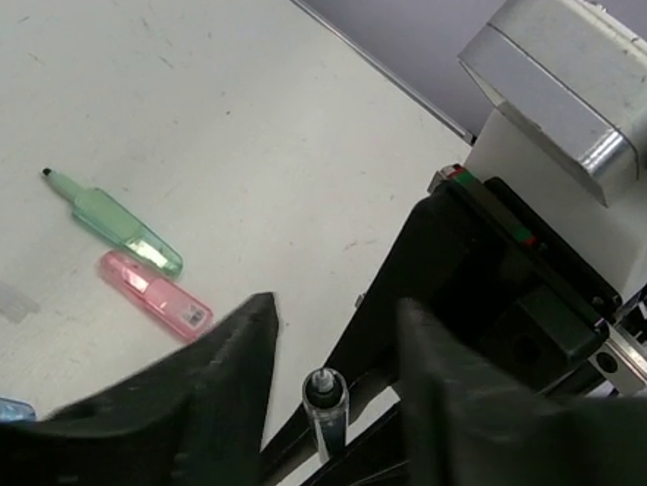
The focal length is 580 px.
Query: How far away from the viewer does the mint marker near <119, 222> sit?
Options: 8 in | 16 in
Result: 16 in
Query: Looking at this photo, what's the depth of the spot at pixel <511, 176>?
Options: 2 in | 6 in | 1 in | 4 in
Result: 6 in
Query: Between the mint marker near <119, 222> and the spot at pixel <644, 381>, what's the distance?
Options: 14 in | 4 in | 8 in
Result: 14 in
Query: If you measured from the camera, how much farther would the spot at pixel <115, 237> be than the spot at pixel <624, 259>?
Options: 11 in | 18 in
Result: 11 in
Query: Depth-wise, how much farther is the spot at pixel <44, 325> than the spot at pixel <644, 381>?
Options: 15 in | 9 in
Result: 9 in
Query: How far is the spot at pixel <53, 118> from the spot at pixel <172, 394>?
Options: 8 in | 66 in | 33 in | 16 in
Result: 16 in
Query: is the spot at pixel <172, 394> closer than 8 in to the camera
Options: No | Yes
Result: Yes
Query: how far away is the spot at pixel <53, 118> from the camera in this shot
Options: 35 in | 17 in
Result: 17 in
